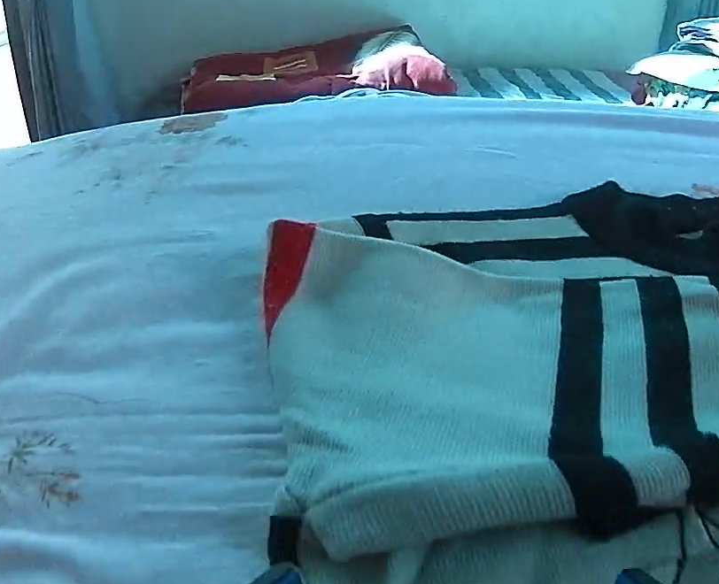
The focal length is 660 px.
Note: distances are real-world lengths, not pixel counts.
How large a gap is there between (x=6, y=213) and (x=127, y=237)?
0.136 meters

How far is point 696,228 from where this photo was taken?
1.227ft

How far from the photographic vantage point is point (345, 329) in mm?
288

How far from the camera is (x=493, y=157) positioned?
47.4 cm

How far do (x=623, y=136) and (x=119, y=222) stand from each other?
397mm

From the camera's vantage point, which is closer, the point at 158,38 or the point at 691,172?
the point at 691,172

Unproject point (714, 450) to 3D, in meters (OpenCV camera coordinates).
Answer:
(0.117, 0.050, 0.192)

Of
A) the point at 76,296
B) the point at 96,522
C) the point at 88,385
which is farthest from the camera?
the point at 76,296

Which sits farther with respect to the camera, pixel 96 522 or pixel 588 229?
pixel 588 229

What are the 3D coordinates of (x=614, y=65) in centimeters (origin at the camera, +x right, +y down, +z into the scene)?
(76.9, -75.5, 191.3)

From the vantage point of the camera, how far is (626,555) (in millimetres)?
185

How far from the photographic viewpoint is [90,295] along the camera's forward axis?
0.343 m

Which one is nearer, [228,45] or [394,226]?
[394,226]

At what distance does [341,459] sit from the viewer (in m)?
0.219

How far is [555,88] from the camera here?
1675 mm

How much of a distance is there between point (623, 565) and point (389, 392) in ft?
0.362

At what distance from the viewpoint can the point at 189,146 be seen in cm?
52.4

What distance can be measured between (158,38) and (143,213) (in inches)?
63.38

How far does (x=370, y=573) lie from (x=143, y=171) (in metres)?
0.392

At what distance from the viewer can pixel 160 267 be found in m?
0.362

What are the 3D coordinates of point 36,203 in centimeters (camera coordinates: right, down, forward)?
(-24.5, -7.6, 45.7)

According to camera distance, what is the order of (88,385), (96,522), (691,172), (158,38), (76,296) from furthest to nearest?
(158,38)
(691,172)
(76,296)
(88,385)
(96,522)

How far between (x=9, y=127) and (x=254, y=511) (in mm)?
3090
